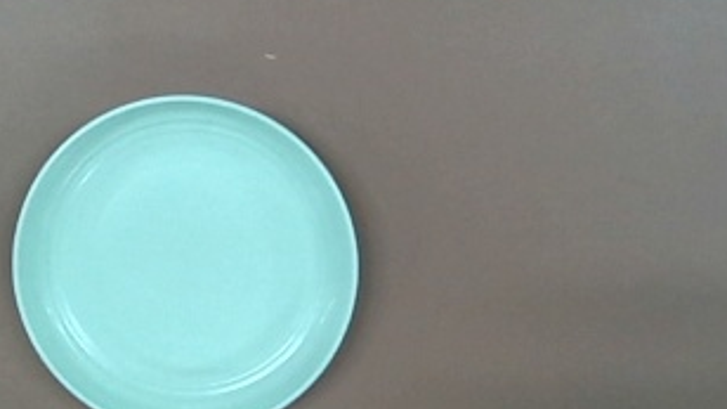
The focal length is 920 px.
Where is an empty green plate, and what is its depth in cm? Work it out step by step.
Position in the image: (185, 265)
Edge pixels: (12, 265), (359, 265)
Size in the image = 359 - 12 = 347 px
True size: about 20.0 cm
Distance = focal length * true size / size in the image = 920 * 20.0 / 347 = 53.0 cm
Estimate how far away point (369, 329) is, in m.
0.550
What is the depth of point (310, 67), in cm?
53.3
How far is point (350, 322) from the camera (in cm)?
54.9
